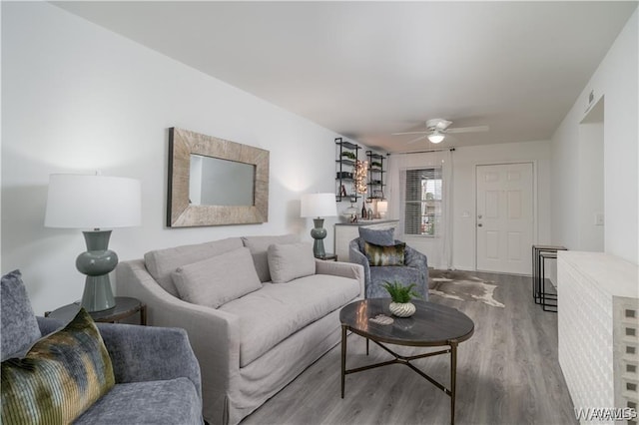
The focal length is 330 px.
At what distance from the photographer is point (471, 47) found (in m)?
2.32

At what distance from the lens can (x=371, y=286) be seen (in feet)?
11.7

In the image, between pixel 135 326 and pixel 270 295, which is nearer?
pixel 135 326

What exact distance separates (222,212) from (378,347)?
1822mm

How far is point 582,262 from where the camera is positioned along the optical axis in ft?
6.35

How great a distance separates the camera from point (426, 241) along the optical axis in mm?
6316

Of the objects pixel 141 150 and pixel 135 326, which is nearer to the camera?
pixel 135 326

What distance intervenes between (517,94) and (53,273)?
4.10 metres

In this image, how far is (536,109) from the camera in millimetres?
3779

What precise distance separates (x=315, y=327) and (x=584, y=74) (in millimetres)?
3091

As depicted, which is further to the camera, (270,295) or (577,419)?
(270,295)

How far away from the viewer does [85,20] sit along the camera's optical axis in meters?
2.08

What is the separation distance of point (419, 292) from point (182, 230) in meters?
2.63

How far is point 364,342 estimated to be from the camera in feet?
9.32

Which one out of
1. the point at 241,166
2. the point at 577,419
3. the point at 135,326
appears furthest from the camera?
the point at 241,166

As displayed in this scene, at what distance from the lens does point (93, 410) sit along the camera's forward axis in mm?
1146

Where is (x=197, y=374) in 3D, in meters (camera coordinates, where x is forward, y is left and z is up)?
(1.41, 0.52, -0.70)

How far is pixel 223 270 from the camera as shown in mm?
2363

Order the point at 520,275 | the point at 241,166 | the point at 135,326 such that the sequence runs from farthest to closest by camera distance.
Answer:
1. the point at 520,275
2. the point at 241,166
3. the point at 135,326

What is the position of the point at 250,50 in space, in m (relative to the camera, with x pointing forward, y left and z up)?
(2.40, 0.51, 1.19)

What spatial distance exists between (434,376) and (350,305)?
74cm

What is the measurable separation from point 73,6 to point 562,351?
3823mm

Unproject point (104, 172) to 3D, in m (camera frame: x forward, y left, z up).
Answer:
(2.20, 1.44, 0.27)
